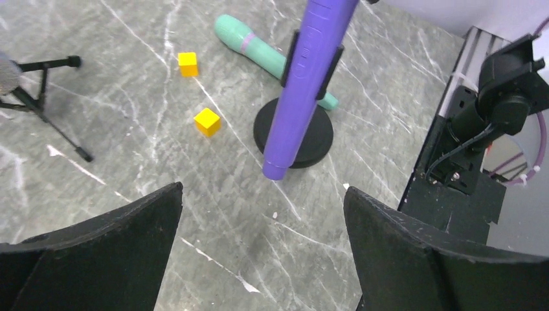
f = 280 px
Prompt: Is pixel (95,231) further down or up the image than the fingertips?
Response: Pixel (95,231) is further down in the image.

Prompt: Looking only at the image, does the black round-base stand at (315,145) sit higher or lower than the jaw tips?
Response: In the image, the black round-base stand at (315,145) appears higher than the jaw tips.

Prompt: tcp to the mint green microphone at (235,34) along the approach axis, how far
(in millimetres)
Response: 344 mm.

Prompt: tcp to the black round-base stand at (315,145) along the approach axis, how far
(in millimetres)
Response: 177 mm.

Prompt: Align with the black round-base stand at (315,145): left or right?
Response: Right, judging by the image.

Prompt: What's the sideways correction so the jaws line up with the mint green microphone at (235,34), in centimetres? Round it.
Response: Close to 6 cm to the left.

